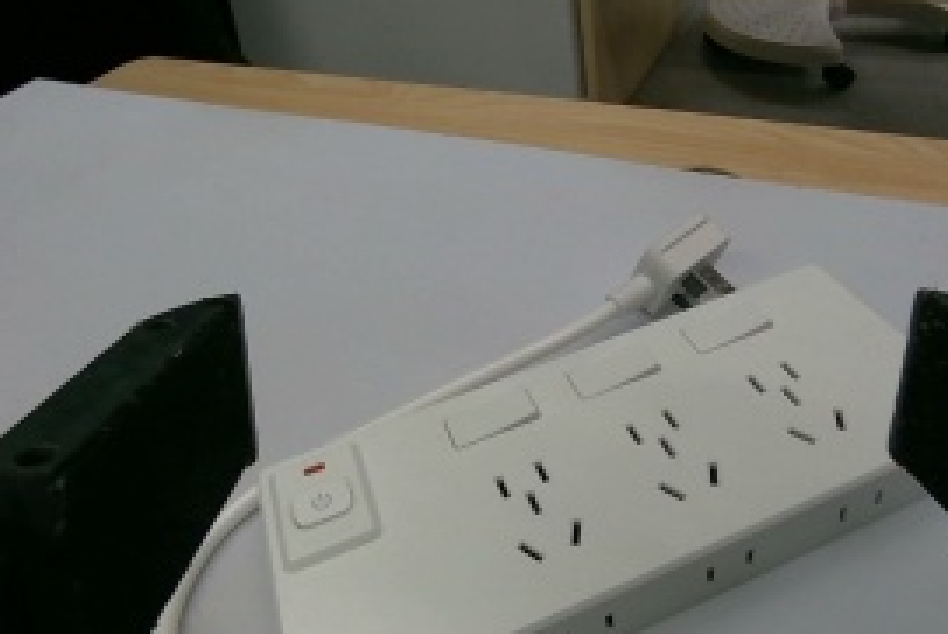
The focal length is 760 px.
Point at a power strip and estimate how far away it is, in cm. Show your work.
Position in the image: (526, 516)
Edge pixels: (542, 365), (637, 629)
Span in pixels = √((637 - 542)² + (629 - 365)²) = 281 px
Actual span ≈ 8.7 cm
Distance = focal length · actual span / span in pixels = 760 · 8.7 / 281 = 23.5 cm
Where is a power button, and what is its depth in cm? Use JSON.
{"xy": [323, 499], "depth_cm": 22.8}
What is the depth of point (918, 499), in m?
0.229
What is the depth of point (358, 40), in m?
1.666
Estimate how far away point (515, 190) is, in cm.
39.5
